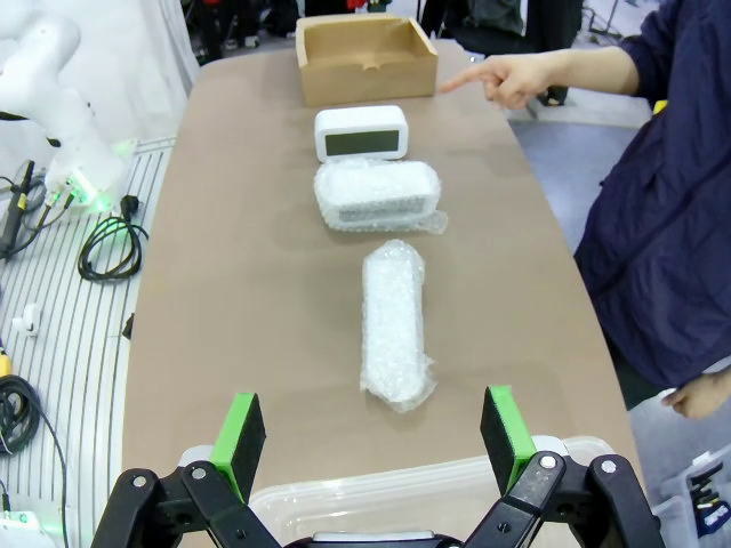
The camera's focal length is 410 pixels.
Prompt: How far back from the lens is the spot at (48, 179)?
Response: 71.3 centimetres.

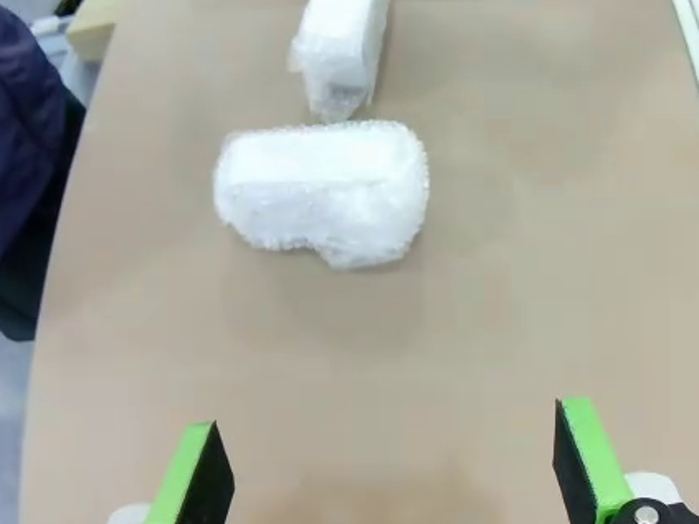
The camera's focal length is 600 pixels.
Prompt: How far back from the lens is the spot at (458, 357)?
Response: 43.4 centimetres.

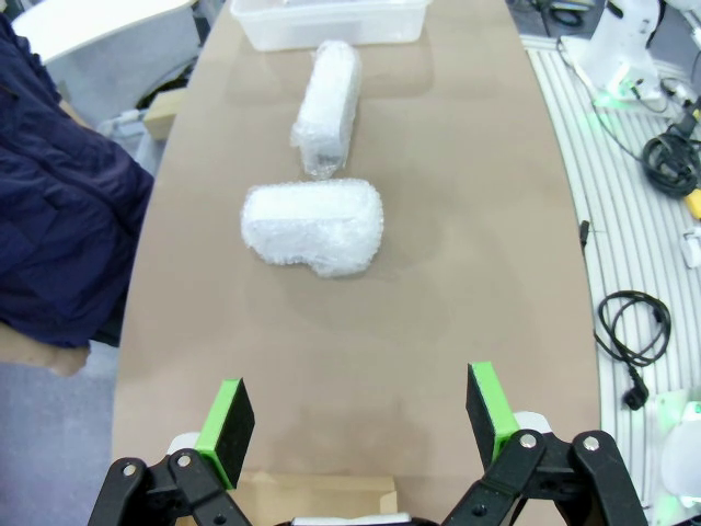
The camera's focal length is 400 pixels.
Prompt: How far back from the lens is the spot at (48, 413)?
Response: 135.2 centimetres.

